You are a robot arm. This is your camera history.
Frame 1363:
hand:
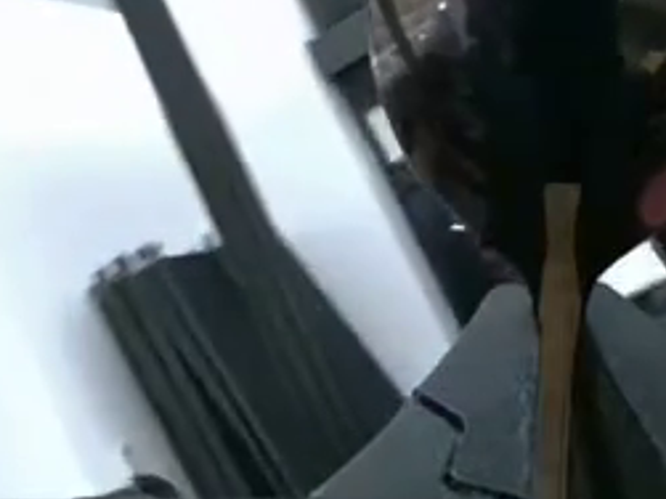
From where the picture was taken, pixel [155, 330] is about 3.03 m away.
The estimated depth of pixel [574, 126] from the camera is 0.09 m.
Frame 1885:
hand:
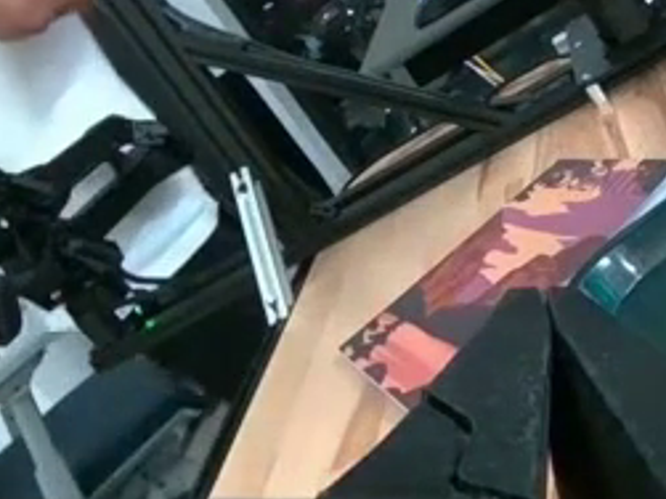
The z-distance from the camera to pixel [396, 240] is 0.73 m.
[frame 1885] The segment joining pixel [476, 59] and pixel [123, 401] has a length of 1.08 m.
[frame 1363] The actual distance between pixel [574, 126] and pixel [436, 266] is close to 3.74 m.
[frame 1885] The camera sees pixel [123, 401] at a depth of 1.80 m.
